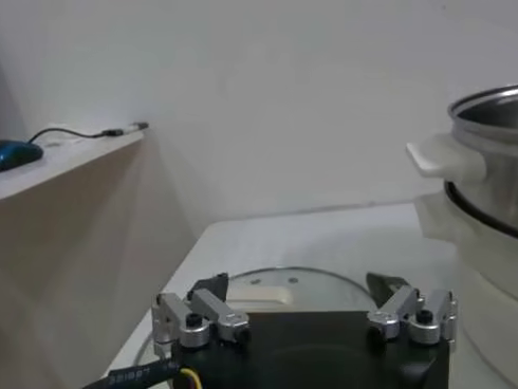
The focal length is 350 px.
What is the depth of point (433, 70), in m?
0.572
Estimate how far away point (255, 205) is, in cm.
71.3
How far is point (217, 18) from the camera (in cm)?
59.7
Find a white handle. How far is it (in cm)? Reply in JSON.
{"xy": [442, 159], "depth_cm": 27.0}
